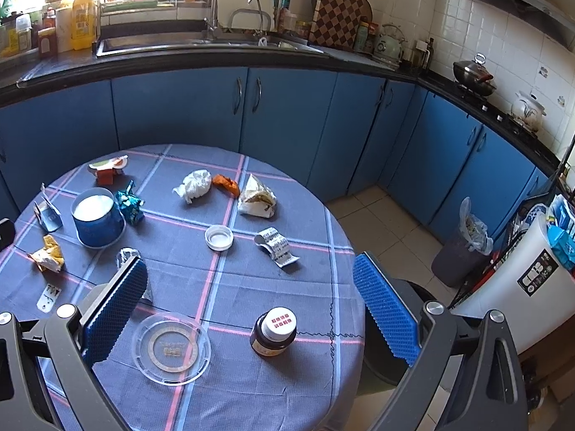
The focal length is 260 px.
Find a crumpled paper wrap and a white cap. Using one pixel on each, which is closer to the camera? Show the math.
Crumpled paper wrap: pixel (257, 197), depth ≈ 41.5 cm
White cap: pixel (219, 236), depth ≈ 37.2 cm
Comparison: 37.2 < 41.5
Closer: white cap
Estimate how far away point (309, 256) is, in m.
0.36
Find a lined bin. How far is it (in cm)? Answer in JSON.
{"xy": [461, 249], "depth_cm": 88.4}
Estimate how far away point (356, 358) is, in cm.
23.9
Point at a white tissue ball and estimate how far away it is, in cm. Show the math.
Location: (195, 184)
Opposite edges: (185, 176), (204, 195)
Apparent size = √((204 − 185)² + (195 − 176)²) = 27 px
Real size ≈ 4.5 cm
Distance from the camera = focal length × real size / apparent size = 260 × 4.5 / 27 = 43.3 cm
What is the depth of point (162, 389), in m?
0.19
